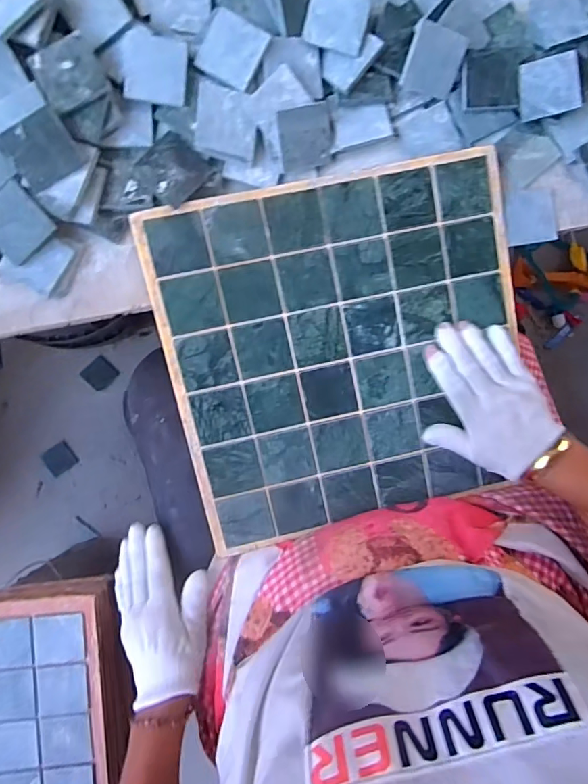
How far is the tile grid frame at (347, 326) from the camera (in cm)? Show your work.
Opposite edges: (171, 383), (516, 313)
Actual size: about 33.3 cm
Apparent size = sqrt((516 - 171)^2 + (383 - 313)^2) = 352 px
Focal length: about 490 px
Depth = focal length * actual size / apparent size = 490 * 33.3 / 352 = 46.4 cm
